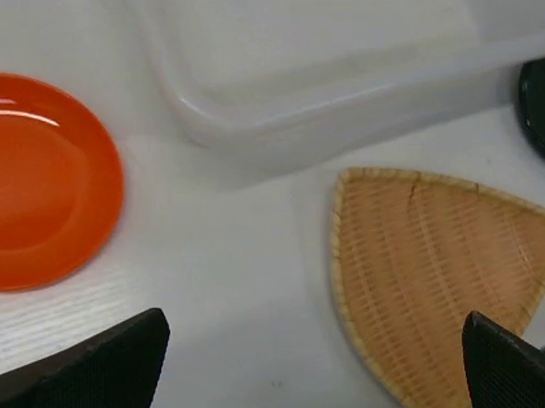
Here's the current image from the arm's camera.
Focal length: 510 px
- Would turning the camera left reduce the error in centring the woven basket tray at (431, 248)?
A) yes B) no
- B
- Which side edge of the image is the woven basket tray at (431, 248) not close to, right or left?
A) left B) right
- A
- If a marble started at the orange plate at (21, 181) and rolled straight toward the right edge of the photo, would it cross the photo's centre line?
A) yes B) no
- A
